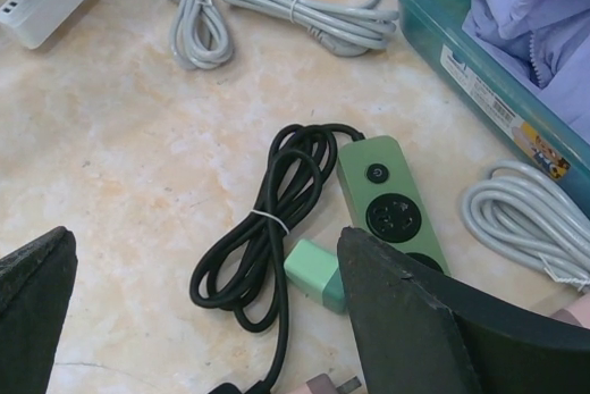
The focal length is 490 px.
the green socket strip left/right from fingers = Right 117 millimetres
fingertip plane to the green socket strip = 123 millimetres
